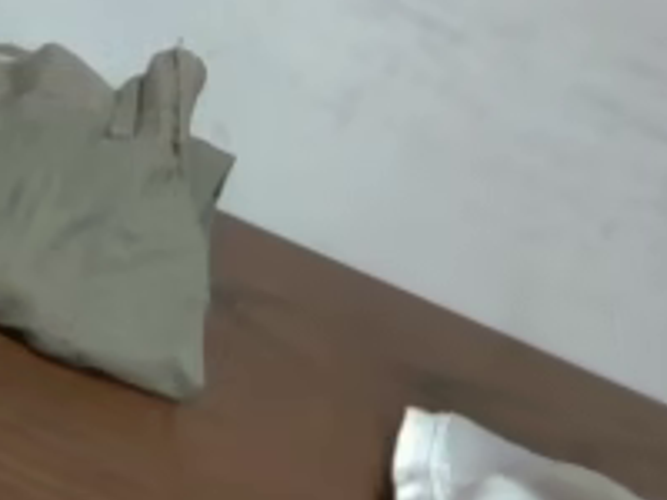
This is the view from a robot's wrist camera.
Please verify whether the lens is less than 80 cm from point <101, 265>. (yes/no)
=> yes
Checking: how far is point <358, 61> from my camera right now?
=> approximately 60.6 cm
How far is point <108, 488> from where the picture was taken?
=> approximately 38.1 cm
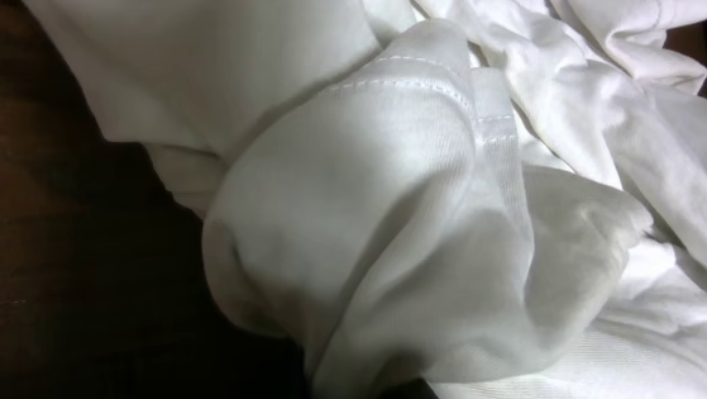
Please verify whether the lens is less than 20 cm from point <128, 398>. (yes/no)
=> yes
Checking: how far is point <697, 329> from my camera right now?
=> approximately 16.8 cm
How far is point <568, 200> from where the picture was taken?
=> approximately 12.8 cm
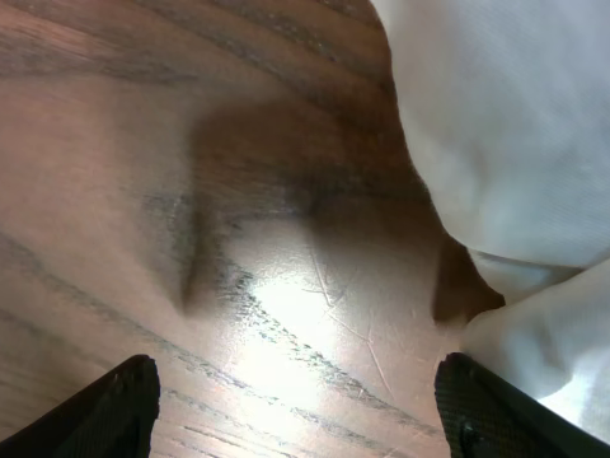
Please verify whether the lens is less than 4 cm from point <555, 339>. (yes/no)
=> no
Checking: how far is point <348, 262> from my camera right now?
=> approximately 10.5 cm
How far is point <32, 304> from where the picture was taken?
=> approximately 11.4 cm
